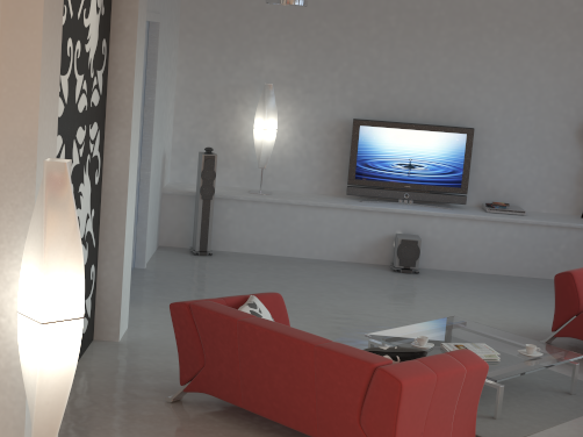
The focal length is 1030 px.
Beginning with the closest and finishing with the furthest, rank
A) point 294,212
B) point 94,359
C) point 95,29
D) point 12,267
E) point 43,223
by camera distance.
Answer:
point 43,223 < point 12,267 < point 95,29 < point 94,359 < point 294,212

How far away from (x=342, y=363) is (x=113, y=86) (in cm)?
308

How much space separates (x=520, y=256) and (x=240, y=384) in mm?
6028

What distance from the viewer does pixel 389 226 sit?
1150 cm

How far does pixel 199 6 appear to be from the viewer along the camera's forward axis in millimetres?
11697

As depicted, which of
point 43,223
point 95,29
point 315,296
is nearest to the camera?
point 43,223

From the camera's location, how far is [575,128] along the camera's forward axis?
11894mm

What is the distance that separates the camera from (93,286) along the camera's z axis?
25.3 ft

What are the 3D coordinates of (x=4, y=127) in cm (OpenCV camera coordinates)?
(-137, -43, 484)

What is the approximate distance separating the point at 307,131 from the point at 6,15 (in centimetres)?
734

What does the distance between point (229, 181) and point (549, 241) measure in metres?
3.67

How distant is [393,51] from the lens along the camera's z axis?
11769 millimetres

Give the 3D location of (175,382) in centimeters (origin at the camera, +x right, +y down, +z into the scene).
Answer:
(-80, 114, 712)

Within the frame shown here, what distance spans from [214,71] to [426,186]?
2.76 meters

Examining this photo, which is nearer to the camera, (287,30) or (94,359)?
(94,359)

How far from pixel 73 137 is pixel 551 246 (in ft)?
21.6

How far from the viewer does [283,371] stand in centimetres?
597

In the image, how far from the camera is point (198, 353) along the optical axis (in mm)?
6457

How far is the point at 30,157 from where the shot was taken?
486 cm

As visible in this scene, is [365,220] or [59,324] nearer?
[59,324]

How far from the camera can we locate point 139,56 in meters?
7.75

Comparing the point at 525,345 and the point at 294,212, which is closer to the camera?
the point at 525,345

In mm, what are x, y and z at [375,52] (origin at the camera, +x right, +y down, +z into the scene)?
(957, -1888, 11772)
